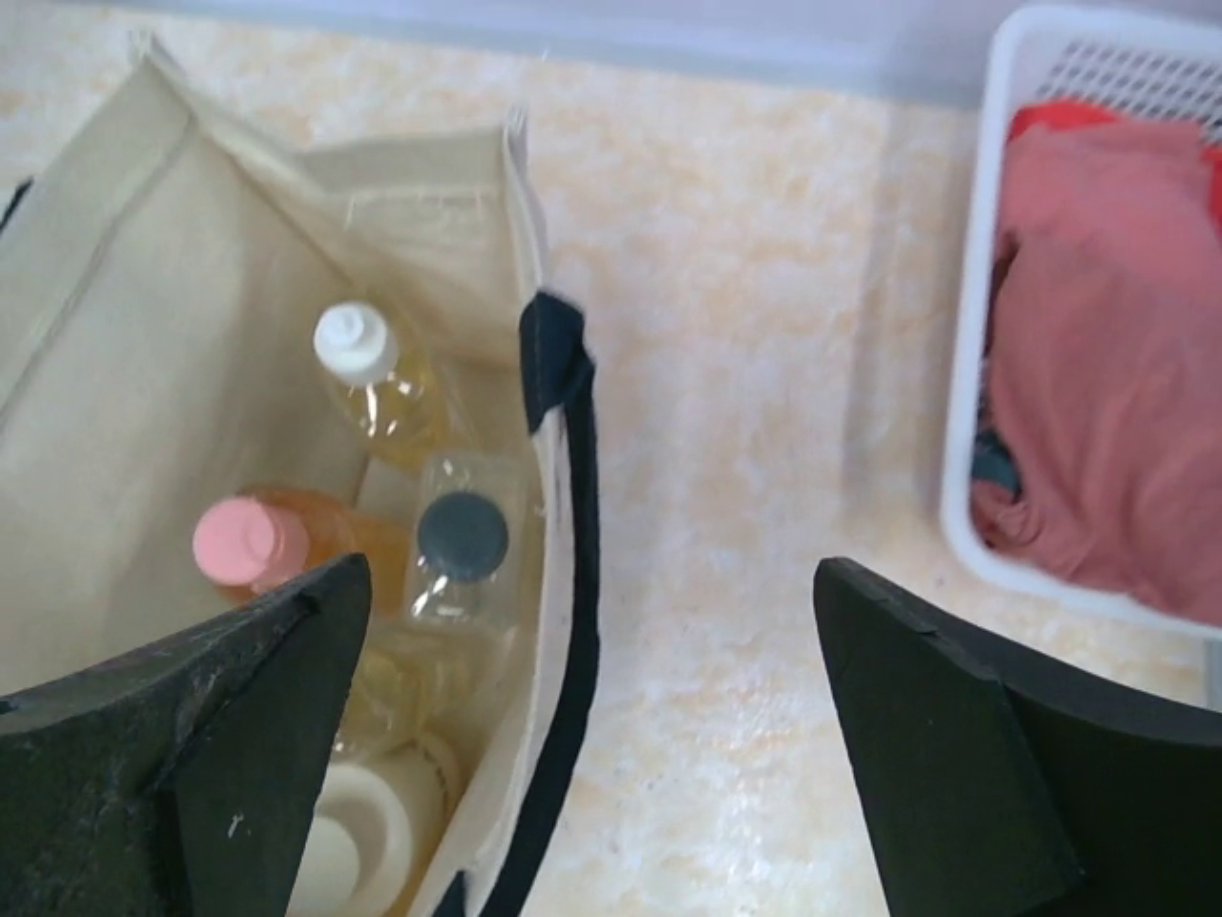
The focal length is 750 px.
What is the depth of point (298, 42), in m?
0.543
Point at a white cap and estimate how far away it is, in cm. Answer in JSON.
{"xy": [354, 339], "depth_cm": 30.4}
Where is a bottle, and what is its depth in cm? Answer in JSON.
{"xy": [384, 383], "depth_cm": 33.2}
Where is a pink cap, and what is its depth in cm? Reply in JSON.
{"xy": [249, 543], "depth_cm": 26.6}
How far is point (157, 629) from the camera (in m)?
0.315
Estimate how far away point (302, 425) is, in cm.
40.8
